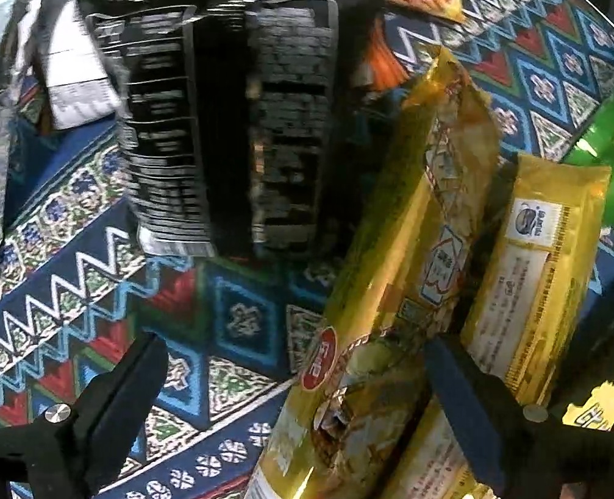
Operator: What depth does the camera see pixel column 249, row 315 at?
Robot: about 129 mm
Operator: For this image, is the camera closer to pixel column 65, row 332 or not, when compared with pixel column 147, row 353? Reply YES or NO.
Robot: NO
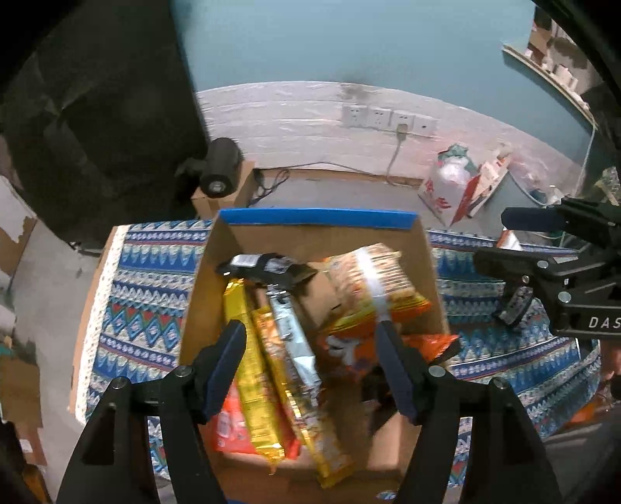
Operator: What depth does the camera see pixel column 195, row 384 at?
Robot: about 67 mm
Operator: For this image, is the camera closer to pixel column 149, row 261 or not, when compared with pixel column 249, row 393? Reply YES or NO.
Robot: NO
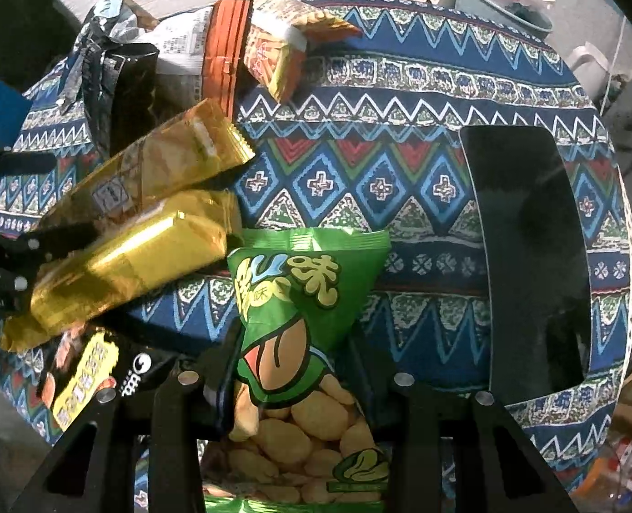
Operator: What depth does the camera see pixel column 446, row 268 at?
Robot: about 132 mm
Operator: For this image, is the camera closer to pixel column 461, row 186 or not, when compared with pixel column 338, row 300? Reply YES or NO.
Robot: NO
